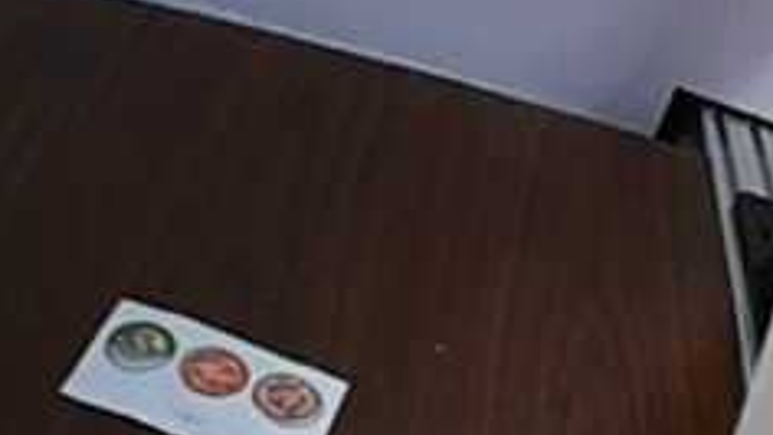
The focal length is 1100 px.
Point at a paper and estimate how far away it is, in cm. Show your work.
Pixel: (168, 371)
Endpoints: (91, 343), (326, 434)
Span in pixels = sqrt((326 - 91)**2 + (434 - 343)**2) = 252 px
Actual span ~ 11.6 cm
Depth = focal length * actual span / span in pixels = 1100 * 11.6 / 252 = 50.6 cm
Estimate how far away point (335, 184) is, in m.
0.624
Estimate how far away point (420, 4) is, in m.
0.755
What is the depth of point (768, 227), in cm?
67.6
